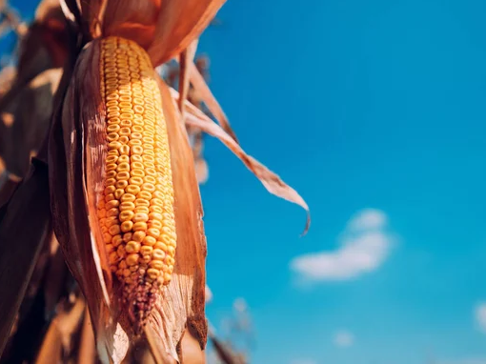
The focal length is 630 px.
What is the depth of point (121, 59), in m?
0.488
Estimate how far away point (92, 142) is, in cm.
42.2
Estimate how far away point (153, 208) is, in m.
0.387
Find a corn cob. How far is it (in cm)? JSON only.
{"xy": [134, 177], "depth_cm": 39.7}
